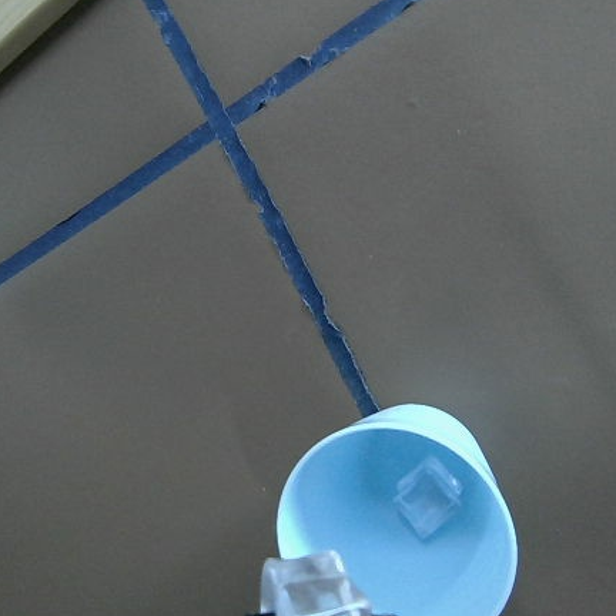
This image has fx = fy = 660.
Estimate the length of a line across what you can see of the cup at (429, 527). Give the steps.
True size ~ 7.2 cm
Endpoints: (311, 449), (514, 584)
Apparent size = sqrt((514 - 311)**2 + (584 - 449)**2) = 244 px
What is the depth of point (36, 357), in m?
0.36
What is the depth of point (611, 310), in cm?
26.4
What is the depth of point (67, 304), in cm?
34.8
